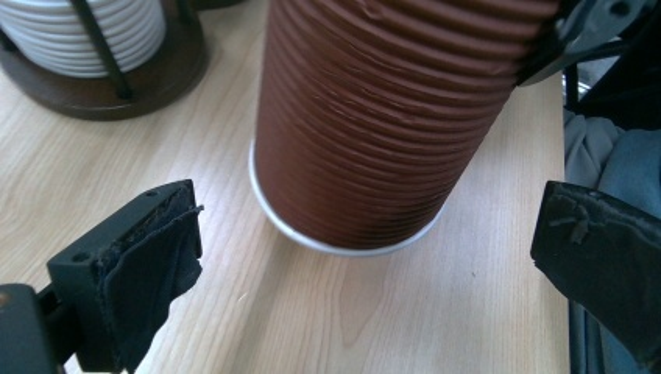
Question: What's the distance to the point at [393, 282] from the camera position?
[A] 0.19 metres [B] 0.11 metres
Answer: A

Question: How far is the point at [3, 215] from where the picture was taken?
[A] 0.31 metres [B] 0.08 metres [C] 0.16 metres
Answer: C

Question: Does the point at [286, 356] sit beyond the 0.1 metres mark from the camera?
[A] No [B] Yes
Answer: B

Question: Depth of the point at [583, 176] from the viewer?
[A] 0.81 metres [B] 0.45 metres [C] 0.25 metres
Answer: C

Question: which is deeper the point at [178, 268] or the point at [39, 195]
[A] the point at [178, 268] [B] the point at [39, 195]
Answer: B

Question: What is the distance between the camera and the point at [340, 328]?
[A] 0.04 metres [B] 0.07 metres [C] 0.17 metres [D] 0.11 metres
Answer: C

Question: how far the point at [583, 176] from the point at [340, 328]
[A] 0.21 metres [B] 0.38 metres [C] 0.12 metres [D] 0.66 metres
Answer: A

